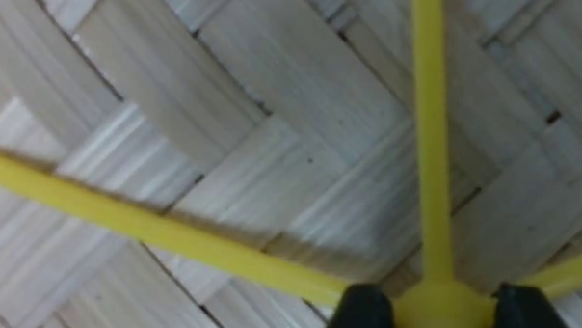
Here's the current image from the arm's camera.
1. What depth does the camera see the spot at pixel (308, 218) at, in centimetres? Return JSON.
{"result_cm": 13}
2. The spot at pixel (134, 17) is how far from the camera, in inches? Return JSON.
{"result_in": 6}
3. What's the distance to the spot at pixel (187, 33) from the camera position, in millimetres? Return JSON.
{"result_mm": 142}
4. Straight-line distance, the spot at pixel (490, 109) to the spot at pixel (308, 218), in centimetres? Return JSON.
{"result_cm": 3}
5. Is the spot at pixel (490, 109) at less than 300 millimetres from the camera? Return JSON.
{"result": true}
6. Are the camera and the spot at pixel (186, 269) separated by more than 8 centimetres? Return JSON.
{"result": true}
